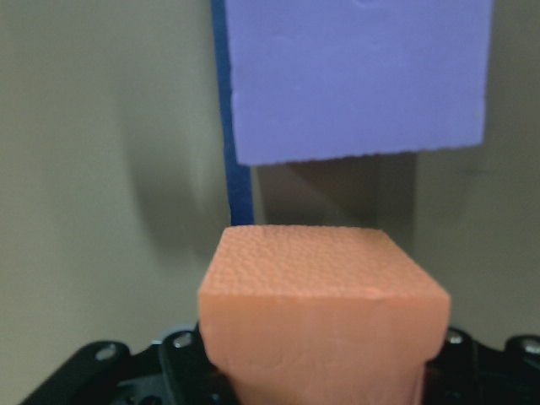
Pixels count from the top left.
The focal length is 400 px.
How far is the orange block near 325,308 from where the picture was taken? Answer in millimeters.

95 mm.

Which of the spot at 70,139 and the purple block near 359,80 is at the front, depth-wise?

The purple block near 359,80.

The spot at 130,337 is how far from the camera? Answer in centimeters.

18.2 cm.

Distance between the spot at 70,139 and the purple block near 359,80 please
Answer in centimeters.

12.0 cm.

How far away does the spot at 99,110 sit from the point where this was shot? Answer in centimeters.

15.3 cm.

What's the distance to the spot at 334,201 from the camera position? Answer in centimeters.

16.2 cm.

